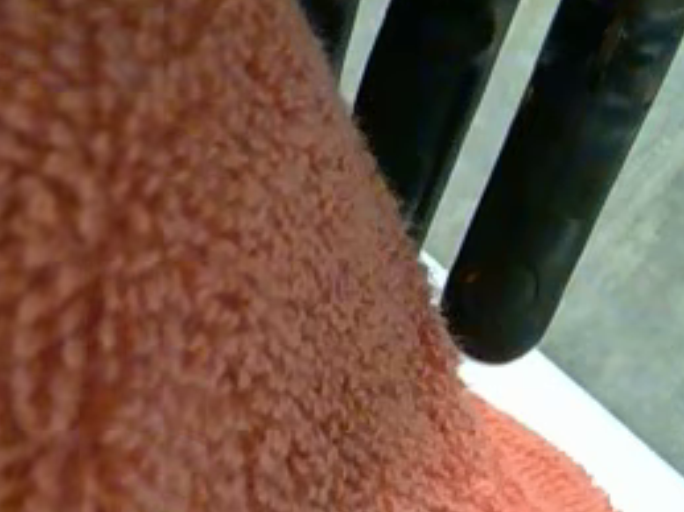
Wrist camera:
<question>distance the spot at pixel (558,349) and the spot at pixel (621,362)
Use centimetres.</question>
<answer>3</answer>
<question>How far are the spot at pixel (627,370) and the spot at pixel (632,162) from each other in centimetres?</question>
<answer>11</answer>
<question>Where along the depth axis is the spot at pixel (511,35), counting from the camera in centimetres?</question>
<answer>65</answer>
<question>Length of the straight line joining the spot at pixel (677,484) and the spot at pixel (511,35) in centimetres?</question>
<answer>27</answer>
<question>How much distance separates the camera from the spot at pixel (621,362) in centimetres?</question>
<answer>61</answer>
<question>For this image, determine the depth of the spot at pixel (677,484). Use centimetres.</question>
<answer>56</answer>
